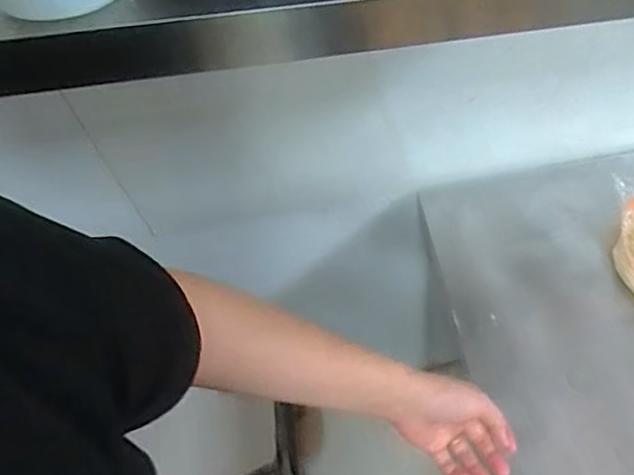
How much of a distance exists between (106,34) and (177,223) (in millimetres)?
555

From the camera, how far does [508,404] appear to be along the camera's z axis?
59.8 centimetres

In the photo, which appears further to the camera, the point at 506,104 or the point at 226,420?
the point at 226,420

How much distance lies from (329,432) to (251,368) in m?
0.991

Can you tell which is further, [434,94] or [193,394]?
[193,394]

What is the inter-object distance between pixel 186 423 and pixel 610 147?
820 millimetres

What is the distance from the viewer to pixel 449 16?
1.011 ft

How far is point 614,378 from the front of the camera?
643 mm

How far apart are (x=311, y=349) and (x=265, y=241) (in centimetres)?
44.9

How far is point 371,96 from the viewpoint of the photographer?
0.660m

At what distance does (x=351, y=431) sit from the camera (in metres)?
1.365

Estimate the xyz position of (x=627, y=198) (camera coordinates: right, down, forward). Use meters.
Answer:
(0.421, -0.052, 0.718)

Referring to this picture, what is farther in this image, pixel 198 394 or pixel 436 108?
pixel 198 394

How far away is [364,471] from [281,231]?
0.727 metres

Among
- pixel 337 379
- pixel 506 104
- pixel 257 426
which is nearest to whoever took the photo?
pixel 337 379

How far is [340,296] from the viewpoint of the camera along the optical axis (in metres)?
0.976

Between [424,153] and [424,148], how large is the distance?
0.010m

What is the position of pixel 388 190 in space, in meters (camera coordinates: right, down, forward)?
(0.107, -0.070, 0.827)

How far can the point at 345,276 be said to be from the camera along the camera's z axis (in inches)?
37.53

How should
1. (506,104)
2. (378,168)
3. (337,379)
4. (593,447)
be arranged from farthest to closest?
(378,168) → (506,104) → (593,447) → (337,379)

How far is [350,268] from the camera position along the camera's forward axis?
943 millimetres

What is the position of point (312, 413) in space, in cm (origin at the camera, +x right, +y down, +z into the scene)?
(-0.2, 40.1, 138.3)

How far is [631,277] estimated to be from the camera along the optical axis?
0.674 meters
